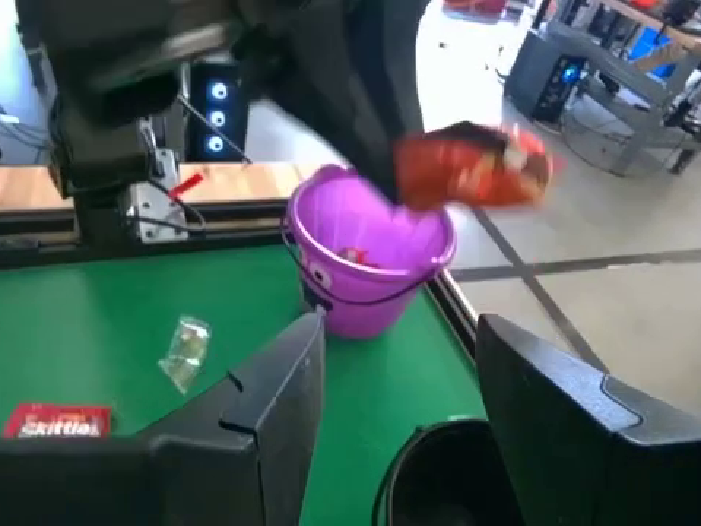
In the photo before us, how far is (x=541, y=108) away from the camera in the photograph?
3.274 meters

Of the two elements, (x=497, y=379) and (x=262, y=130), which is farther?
(x=262, y=130)

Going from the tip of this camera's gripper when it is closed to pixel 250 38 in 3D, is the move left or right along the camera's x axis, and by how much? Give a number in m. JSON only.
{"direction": "left", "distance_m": 0.047}

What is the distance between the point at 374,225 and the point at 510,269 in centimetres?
162.2

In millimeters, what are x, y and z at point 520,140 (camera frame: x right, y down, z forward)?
(47, -34, 130)

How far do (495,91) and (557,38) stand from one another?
0.596 m

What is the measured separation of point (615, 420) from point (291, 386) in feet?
0.150

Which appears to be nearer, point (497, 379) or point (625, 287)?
point (497, 379)

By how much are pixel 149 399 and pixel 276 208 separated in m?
0.297

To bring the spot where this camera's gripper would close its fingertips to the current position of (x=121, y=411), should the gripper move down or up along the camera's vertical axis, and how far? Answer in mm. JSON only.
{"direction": "down", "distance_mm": 109}

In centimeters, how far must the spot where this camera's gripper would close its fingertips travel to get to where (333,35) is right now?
10.9

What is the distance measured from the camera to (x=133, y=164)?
1.557ft

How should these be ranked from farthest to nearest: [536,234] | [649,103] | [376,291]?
[649,103], [536,234], [376,291]

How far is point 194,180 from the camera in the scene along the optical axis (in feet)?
2.108

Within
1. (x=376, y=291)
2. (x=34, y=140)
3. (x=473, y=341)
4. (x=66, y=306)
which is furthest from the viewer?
(x=34, y=140)

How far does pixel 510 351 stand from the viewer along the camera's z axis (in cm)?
8.5

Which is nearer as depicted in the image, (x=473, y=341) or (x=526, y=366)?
(x=526, y=366)

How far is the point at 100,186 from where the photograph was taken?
18.77 inches

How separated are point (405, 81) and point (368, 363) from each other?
1.207 ft

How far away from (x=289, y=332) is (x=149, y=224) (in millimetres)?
511

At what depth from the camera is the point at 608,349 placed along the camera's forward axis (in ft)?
5.839

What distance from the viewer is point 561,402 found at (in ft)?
0.225

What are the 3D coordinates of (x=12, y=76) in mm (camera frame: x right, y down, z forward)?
(-1419, -782, 2025)

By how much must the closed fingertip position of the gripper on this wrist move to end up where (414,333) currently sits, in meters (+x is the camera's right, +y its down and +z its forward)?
(0.058, 0.063, 0.434)

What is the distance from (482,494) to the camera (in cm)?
37.6

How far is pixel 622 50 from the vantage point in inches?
118.63

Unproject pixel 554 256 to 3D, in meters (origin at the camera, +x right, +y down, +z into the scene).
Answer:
(0.942, -0.031, 2.163)
